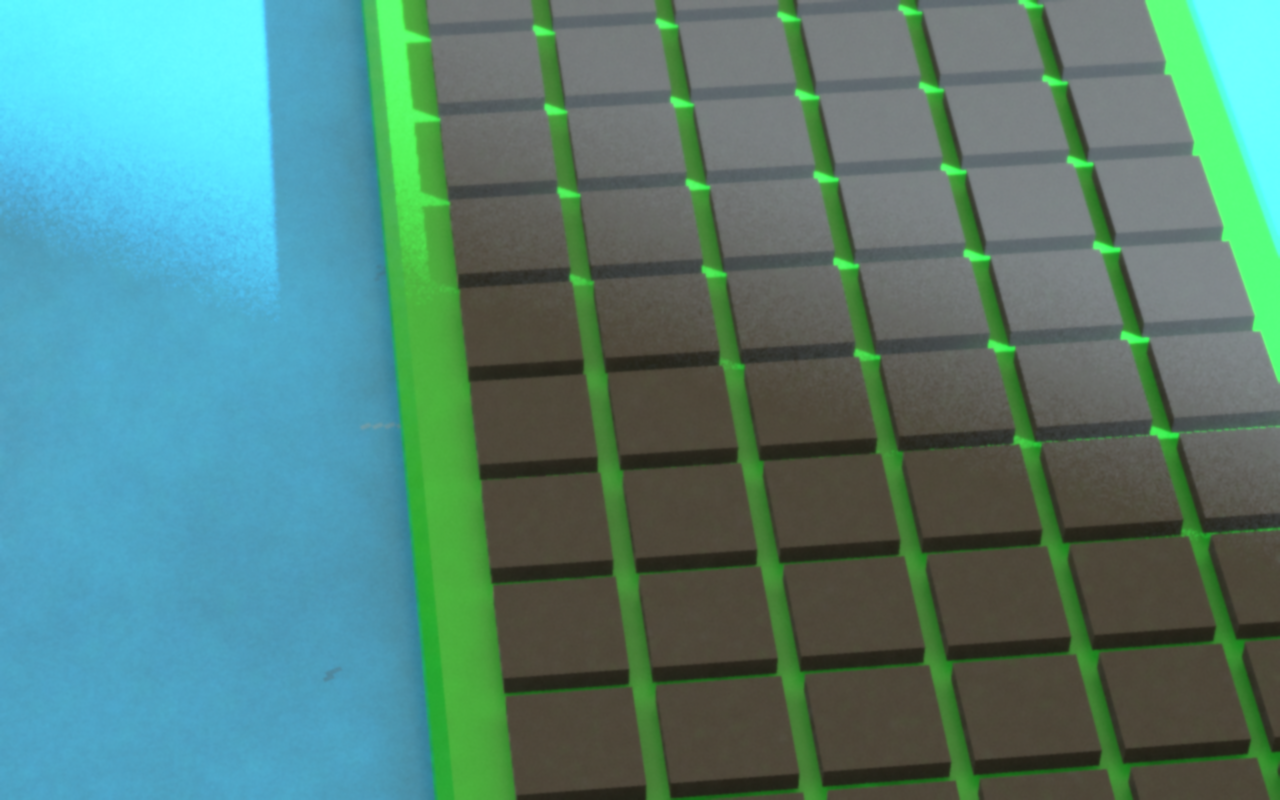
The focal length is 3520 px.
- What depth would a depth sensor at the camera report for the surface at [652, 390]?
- About 19.0 in.
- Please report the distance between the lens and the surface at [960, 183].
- Roughly 20.4 in.
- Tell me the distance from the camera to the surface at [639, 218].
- The camera is 20.0 in from the surface at [639, 218].
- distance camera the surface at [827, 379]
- 19.1 in, roughly.
